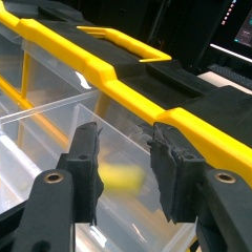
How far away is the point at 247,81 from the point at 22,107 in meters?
1.546

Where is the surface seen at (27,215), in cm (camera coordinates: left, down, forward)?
(2.4, 2.2, 5.4)

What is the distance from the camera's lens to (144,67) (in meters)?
0.232

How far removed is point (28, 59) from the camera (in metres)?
0.259

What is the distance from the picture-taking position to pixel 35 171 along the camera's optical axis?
111 mm

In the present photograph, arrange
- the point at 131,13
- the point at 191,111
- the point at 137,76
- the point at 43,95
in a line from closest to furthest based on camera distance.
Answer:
the point at 191,111
the point at 137,76
the point at 43,95
the point at 131,13

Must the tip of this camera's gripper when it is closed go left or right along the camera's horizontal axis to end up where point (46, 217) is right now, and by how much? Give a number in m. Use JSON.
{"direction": "left", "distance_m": 0.018}

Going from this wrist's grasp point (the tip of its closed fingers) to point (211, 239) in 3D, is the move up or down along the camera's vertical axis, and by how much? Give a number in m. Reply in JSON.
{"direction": "down", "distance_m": 0.028}

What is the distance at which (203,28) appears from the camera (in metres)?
1.551

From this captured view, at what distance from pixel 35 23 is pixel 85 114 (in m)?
0.130

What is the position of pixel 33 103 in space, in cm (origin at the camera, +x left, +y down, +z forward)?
(11.9, -2.9, 28.2)

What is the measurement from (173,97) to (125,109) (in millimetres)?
44

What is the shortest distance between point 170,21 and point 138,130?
184.3 cm

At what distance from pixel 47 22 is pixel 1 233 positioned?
0.806 ft

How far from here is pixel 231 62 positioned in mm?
1563

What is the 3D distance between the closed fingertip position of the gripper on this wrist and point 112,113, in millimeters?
96

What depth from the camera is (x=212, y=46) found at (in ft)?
4.983

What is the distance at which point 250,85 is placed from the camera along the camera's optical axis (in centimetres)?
145.6

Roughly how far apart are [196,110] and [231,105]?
53 mm

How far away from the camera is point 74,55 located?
0.206 meters

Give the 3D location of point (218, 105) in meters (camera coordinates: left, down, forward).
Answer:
(-0.077, -0.017, 0.198)

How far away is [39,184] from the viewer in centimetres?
6.6

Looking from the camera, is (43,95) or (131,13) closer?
(43,95)

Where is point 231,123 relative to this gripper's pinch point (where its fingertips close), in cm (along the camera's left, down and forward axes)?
(-7.8, -0.8, 6.2)

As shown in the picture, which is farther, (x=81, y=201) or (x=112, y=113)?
(x=112, y=113)

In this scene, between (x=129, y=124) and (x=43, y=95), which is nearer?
(x=129, y=124)

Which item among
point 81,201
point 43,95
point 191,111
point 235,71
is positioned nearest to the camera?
point 81,201
